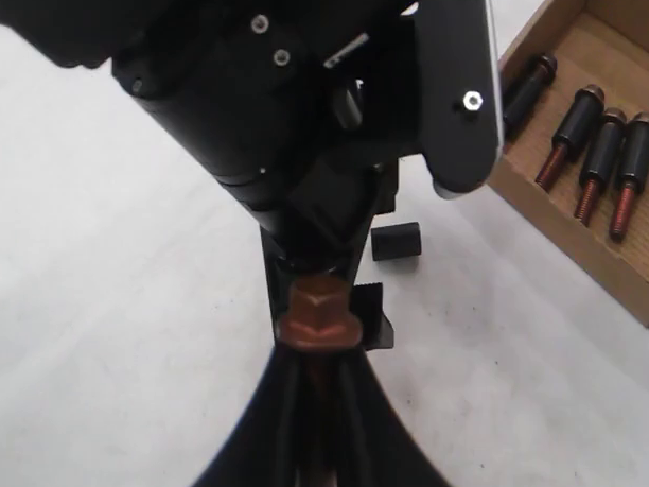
Point x=624, y=233 closer than 50 cm to the lens? True or false? -> True.
Find the depth of point x=186, y=54. Give it in cm. Round it. Digits only. -> 12
Camera distance of point x=427, y=229? Give it in cm. Round it. Digits only. -> 32
